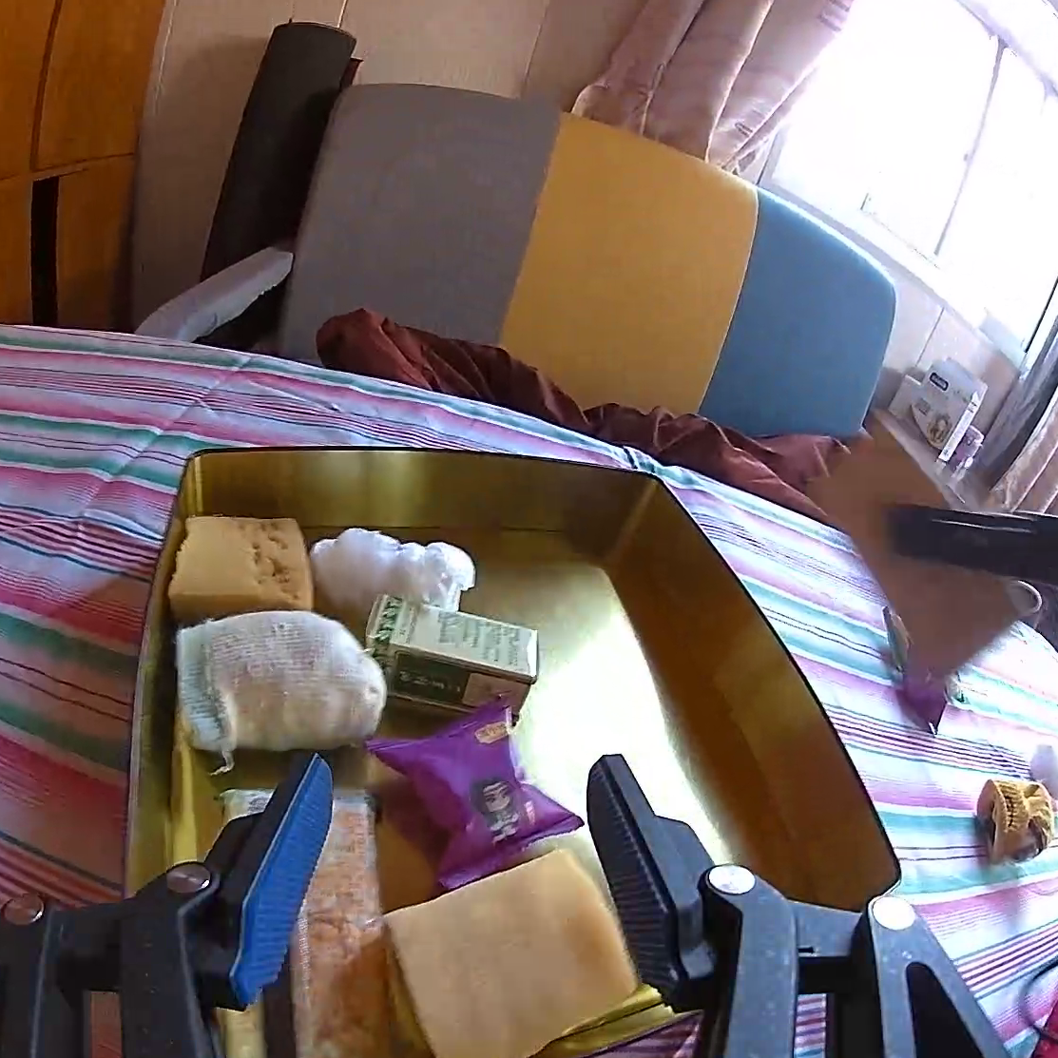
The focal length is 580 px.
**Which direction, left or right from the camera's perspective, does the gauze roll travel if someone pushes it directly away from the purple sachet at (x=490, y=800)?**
left

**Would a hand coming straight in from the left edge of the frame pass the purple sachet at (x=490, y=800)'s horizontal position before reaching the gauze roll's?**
no

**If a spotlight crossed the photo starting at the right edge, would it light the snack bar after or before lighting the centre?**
after

